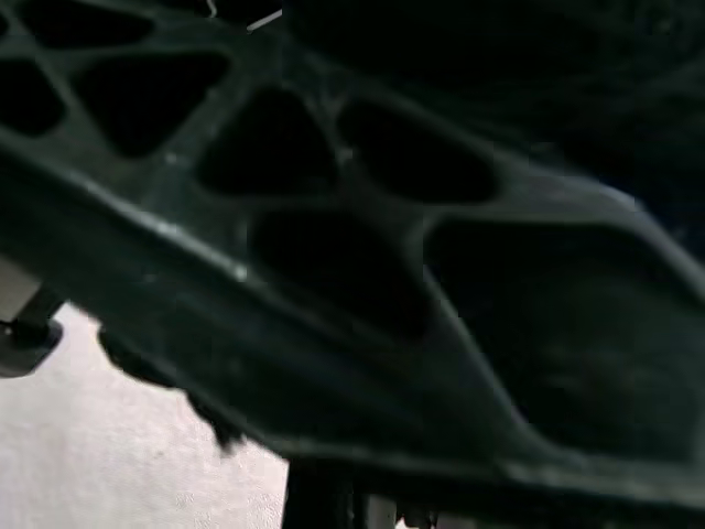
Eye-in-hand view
Find the depth of pixel (638, 405). Give it in inches.
Answer: 1.6 in.
Please tell me the depth of pixel (631, 387) as seen from the camera. Give it in inches.
Answer: 1.7 in.
is the camera less than 0.8 in away from pixel (636, 420)
Answer: No.
how far is it pixel (614, 485) to pixel (632, 475)
Give it in inches.
Answer: 0.1 in.
Depth reading at pixel (614, 485)? Give it in inches.
Answer: 1.9 in.
How far back from the lens is pixel (663, 459)? Give it in inches.
Answer: 1.8 in.
Can you tell how far pixel (659, 478) is from the camera? Give it in inches.
Answer: 1.8 in.
What's the spatial distance between pixel (663, 459) and pixel (631, 387)? Give it in inches.
Answer: 0.4 in.
